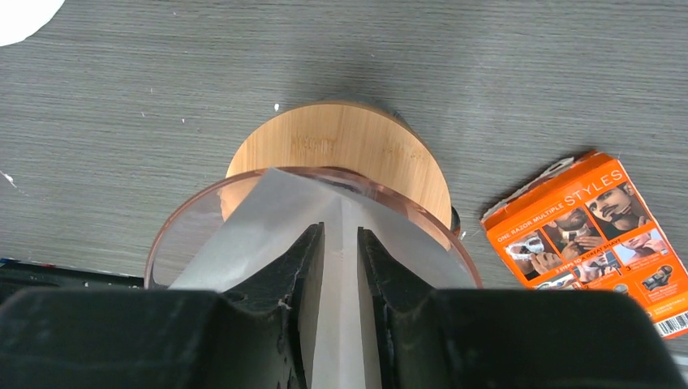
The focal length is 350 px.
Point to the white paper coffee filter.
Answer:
(268, 219)

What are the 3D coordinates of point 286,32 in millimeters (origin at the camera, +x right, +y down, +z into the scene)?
(-42, -116, 248)

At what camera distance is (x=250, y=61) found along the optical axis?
0.259m

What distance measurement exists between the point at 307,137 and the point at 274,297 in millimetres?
104

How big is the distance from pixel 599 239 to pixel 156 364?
30.9 centimetres

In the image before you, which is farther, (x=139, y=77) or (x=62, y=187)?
(x=62, y=187)

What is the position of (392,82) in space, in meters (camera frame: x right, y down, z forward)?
(0.033, -0.082, 0.253)

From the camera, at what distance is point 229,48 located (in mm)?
257

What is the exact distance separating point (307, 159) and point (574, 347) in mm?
149

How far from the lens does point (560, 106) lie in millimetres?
246

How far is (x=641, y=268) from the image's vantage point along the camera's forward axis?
26.5 cm

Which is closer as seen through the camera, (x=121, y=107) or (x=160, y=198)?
(x=121, y=107)

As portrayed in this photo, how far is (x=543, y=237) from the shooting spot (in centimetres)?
26.4

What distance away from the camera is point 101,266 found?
366 millimetres

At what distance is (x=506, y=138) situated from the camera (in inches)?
10.24

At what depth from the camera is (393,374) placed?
6.4cm

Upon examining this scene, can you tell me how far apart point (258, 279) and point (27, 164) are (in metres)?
0.365

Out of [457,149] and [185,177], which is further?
[185,177]
